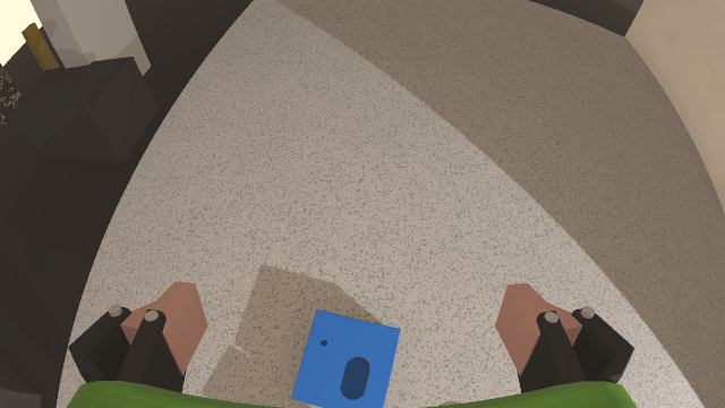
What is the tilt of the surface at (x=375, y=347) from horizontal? Approx. 0 degrees
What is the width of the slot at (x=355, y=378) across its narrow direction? Approx. 0.02 m
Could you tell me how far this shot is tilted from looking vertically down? Approx. 31 degrees
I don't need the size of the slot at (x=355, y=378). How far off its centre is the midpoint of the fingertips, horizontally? Approx. 0.02 m
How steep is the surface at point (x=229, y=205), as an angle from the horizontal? Approx. 0 degrees
